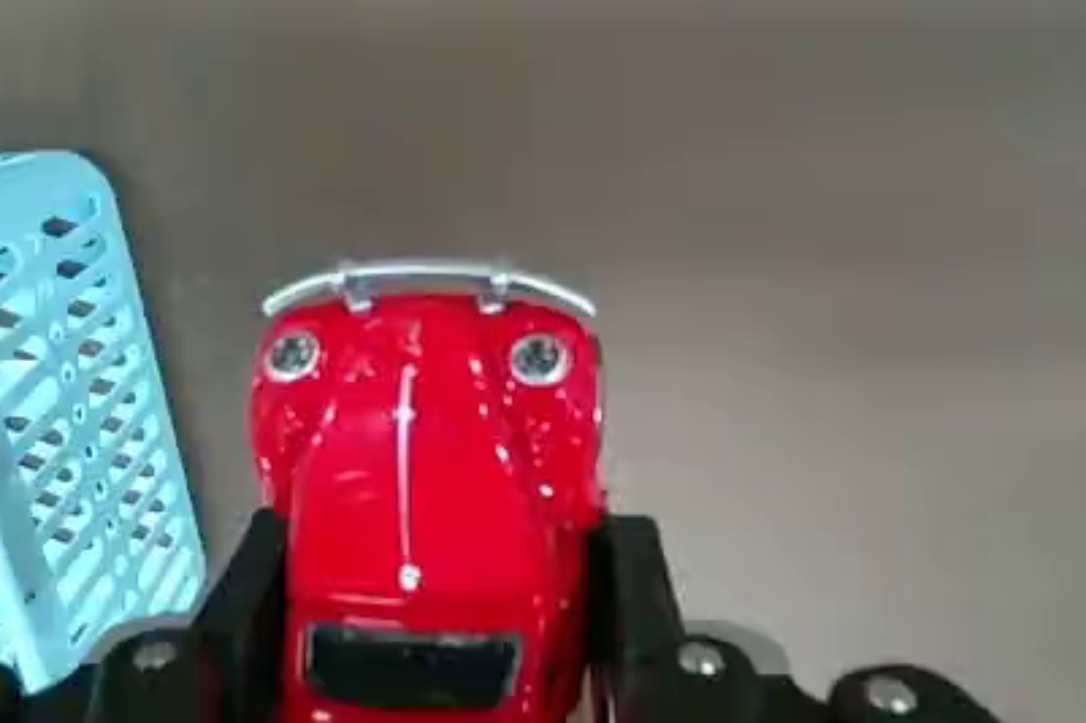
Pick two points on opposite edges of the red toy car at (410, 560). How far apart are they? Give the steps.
Real span ~ 3.7 cm
Edges: (288, 563), (584, 556)
Span in the image = sqrt((584 - 288)**2 + (563 - 556)**2) = 296 px
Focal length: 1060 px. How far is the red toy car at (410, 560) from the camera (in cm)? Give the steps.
Distance = focal length * real span / span in the image = 1060 * 3.7 / 296 = 13.2 cm
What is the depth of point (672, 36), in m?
0.449
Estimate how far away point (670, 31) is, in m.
0.448
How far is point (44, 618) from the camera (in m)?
0.376
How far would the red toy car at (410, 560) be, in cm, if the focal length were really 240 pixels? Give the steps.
Distance = focal length * real span / span in the image = 240 * 3.7 / 296 = 3.0 cm
